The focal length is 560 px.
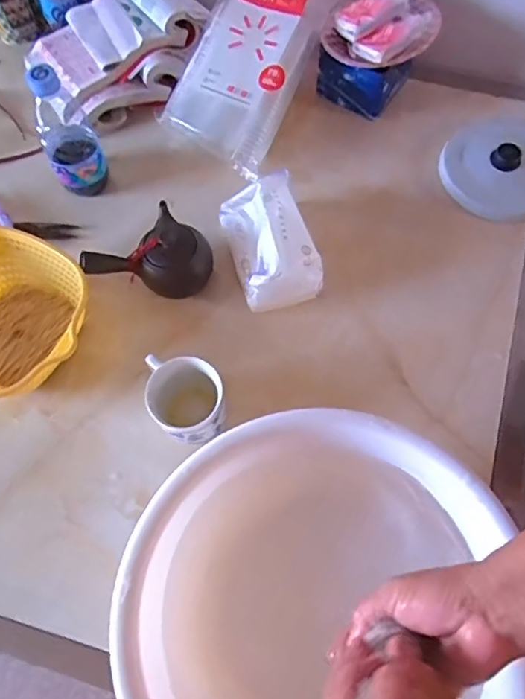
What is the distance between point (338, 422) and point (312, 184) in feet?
1.183

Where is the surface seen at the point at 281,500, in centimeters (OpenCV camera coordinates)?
(1.8, 15.0, 54.1)

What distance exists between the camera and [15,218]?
0.710 meters

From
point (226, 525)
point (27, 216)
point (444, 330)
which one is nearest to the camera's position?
point (226, 525)

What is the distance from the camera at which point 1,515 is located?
576 millimetres

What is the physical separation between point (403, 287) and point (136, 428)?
354 mm

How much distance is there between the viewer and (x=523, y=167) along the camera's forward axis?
703 millimetres

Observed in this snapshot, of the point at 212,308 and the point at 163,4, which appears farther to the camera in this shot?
the point at 163,4

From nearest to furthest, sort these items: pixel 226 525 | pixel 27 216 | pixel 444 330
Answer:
1. pixel 226 525
2. pixel 444 330
3. pixel 27 216

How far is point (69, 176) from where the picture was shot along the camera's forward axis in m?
0.688

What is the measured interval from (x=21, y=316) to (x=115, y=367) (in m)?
0.122

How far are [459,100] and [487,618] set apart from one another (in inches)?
26.78

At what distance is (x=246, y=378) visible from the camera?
2.049 ft

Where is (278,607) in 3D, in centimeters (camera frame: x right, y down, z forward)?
(1.5, 24.1, 50.6)

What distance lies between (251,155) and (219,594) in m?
0.511

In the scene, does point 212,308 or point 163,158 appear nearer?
point 212,308

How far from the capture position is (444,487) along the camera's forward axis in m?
0.489

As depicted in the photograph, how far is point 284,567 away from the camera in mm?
521

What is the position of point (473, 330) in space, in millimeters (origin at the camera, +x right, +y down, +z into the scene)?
(245, -20, 643)

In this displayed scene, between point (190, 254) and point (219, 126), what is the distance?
0.196 metres

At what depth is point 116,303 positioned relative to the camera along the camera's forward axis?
648 mm

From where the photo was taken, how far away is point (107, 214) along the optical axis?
0.712 meters

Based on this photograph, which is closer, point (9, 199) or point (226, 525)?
point (226, 525)
